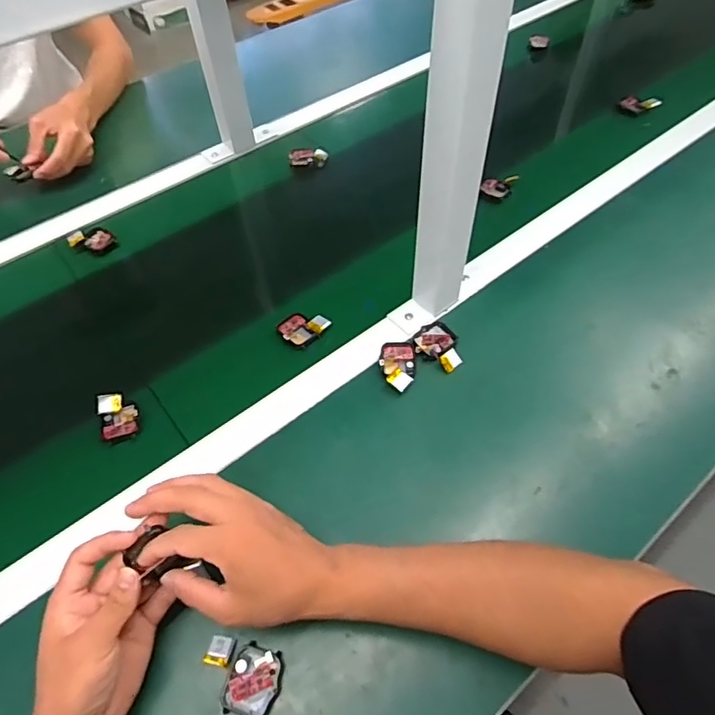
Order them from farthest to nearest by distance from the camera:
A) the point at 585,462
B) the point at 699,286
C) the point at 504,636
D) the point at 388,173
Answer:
the point at 388,173, the point at 699,286, the point at 585,462, the point at 504,636

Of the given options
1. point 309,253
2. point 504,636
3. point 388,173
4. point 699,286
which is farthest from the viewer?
point 309,253

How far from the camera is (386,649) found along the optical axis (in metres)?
0.400

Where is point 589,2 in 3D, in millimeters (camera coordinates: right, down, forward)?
(505, -774, 1125)

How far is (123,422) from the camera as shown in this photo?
519 millimetres

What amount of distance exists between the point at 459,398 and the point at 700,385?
0.252 meters

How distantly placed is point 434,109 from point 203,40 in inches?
16.42

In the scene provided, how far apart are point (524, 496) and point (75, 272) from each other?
59.5 cm

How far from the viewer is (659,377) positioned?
1.738 ft

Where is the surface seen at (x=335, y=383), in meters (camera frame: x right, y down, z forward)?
(-0.024, 0.028, 0.544)

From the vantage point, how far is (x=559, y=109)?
1272mm

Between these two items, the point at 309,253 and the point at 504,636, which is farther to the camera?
the point at 309,253

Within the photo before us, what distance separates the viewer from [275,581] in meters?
0.355

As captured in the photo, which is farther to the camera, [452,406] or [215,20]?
[215,20]

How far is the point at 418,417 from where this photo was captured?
1.673ft

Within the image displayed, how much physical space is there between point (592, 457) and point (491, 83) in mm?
343

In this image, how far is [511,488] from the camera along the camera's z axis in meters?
0.473

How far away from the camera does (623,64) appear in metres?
1.375

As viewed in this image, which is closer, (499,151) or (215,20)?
(215,20)

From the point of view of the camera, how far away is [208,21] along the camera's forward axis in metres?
0.650

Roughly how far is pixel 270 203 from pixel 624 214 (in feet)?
1.808

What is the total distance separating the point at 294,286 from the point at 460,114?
0.652 m

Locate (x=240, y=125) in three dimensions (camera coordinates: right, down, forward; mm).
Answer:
(-173, -342, 761)
